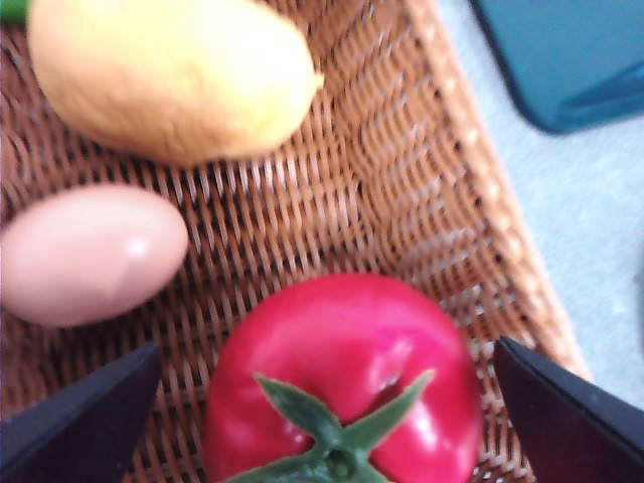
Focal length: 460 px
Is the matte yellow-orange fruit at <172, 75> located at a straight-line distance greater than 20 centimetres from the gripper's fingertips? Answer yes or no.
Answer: no
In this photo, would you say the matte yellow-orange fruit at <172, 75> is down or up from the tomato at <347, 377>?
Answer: up
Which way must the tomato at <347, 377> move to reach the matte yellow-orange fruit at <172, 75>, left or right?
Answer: left
